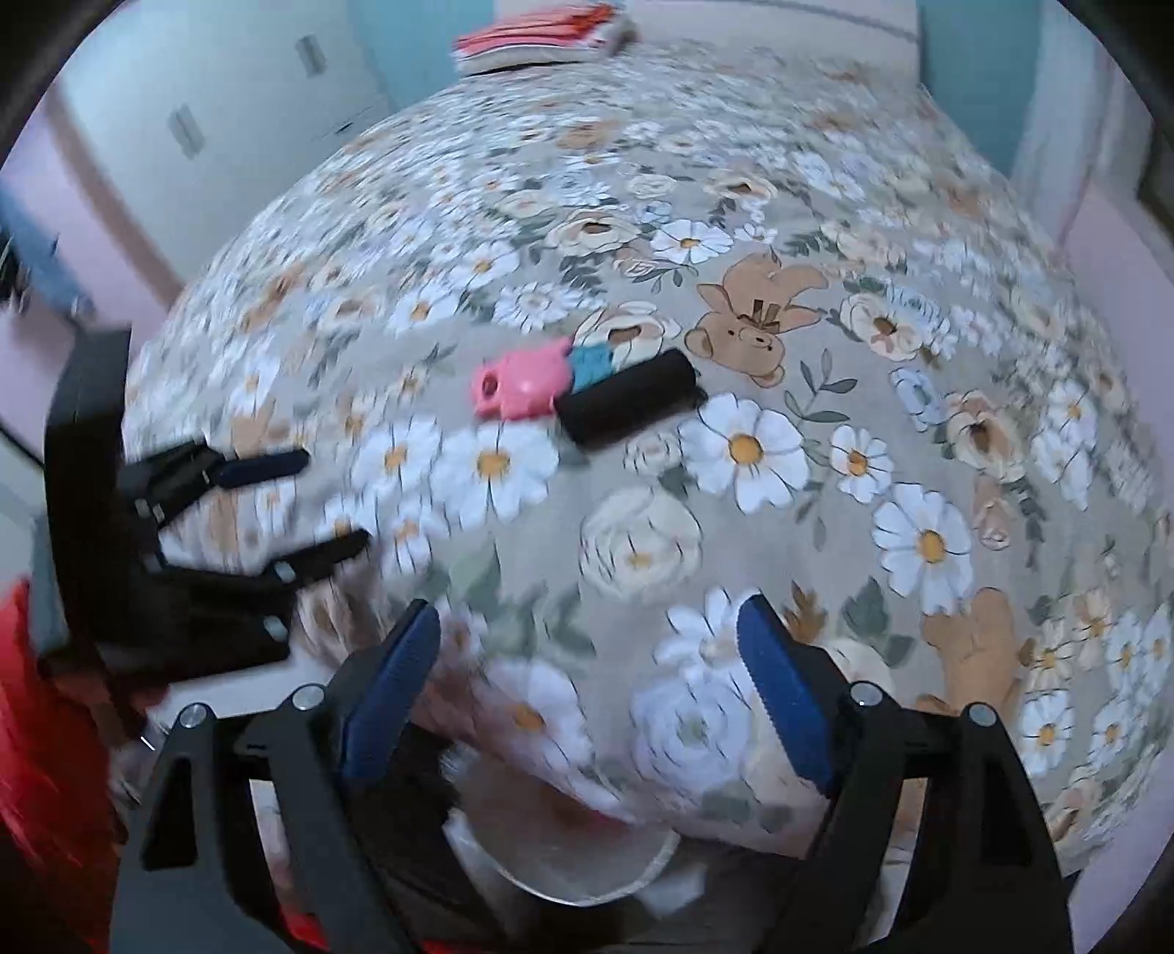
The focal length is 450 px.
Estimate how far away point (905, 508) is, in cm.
21.9
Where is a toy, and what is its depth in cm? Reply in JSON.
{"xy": [519, 385], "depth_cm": 29.4}
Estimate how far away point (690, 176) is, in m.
0.438
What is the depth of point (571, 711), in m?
0.215
